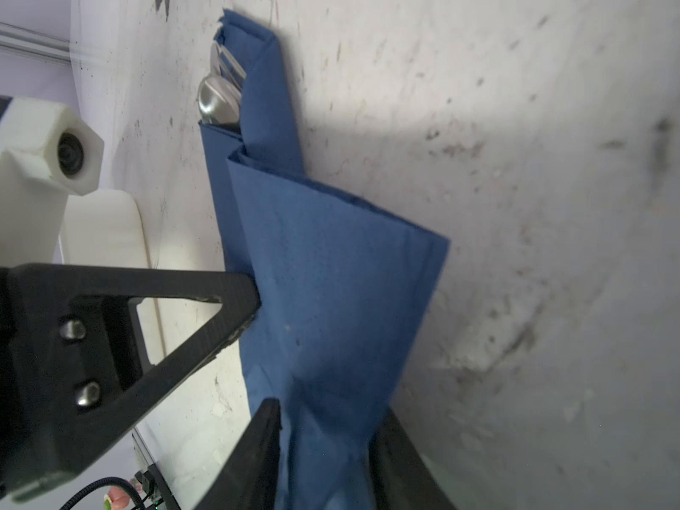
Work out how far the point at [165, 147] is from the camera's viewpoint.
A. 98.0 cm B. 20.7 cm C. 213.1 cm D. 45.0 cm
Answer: B
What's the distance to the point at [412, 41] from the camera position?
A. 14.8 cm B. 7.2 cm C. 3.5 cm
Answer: B
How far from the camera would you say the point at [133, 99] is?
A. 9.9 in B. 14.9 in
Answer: A
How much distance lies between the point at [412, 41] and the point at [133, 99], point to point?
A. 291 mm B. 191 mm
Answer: A
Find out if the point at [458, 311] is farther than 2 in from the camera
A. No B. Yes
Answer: B
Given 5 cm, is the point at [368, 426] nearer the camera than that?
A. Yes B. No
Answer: B
